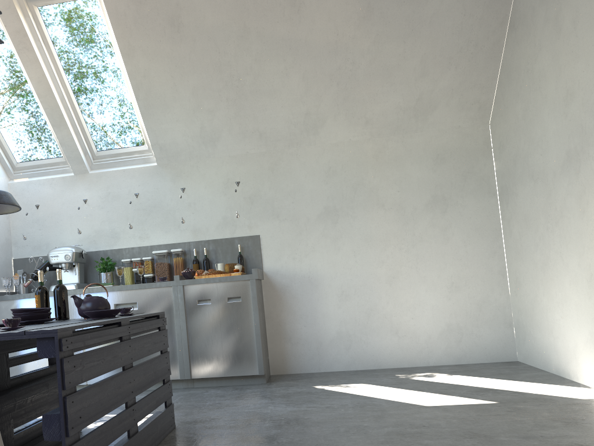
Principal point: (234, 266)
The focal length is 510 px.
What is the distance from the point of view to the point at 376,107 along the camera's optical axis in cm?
501

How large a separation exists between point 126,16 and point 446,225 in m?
3.62

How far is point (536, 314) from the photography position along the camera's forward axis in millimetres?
4433

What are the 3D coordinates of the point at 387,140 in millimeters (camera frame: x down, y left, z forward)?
(-1298, -1589, 5229)

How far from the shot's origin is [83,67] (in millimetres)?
5033

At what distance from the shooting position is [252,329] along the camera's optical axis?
4815 millimetres

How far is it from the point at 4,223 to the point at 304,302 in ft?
11.3

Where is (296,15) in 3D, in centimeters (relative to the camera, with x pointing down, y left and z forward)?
(-219, -57, 445)

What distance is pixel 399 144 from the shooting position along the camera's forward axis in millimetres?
5209

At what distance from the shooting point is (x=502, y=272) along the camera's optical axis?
197 inches

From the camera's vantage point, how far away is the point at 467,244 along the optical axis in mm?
5068

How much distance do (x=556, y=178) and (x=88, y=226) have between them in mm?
4486

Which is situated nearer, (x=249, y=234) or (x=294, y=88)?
(x=294, y=88)

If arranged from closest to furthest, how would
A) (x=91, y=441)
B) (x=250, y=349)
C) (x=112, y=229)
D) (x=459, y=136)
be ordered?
(x=91, y=441)
(x=250, y=349)
(x=459, y=136)
(x=112, y=229)

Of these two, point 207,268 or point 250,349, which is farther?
point 207,268

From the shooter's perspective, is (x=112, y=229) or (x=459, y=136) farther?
(x=112, y=229)

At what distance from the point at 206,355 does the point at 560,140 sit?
3.42 m

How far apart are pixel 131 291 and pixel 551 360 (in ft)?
12.4

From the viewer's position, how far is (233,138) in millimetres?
5326

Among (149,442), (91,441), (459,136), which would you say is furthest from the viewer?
(459,136)

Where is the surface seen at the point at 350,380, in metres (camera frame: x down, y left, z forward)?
(1.05, -1.06, 4.66)

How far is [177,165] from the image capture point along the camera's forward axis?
18.2 ft

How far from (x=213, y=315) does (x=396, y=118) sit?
2691 mm
